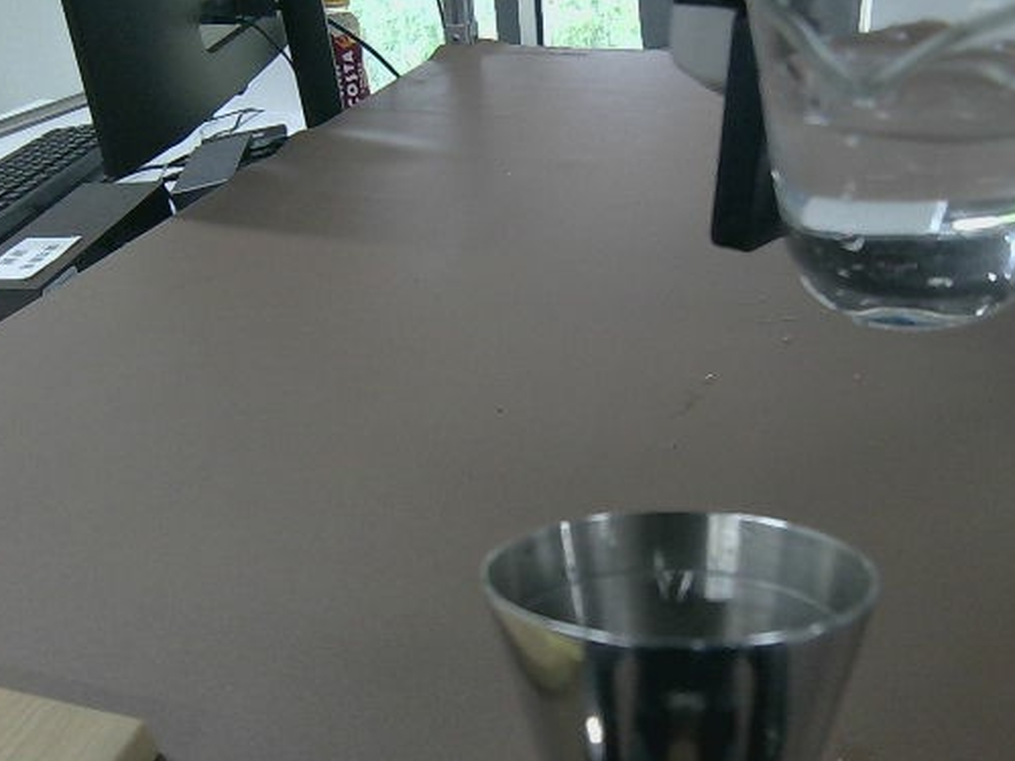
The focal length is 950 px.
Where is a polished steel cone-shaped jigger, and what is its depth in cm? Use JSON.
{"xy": [666, 753], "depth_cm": 10.2}
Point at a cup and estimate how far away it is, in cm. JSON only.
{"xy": [924, 106], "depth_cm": 11.4}
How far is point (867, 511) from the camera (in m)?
0.42
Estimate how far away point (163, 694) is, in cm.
34.7
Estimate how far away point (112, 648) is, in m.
0.37
